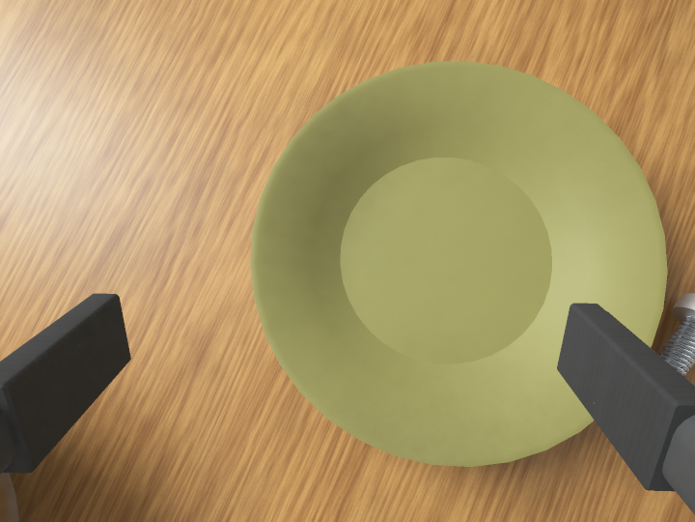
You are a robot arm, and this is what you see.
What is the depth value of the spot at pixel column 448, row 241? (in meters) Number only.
0.197

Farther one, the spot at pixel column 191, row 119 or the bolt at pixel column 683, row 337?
spot at pixel column 191, row 119

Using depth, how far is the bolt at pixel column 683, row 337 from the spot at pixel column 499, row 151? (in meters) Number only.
0.107

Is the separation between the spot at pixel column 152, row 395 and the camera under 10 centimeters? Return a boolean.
False

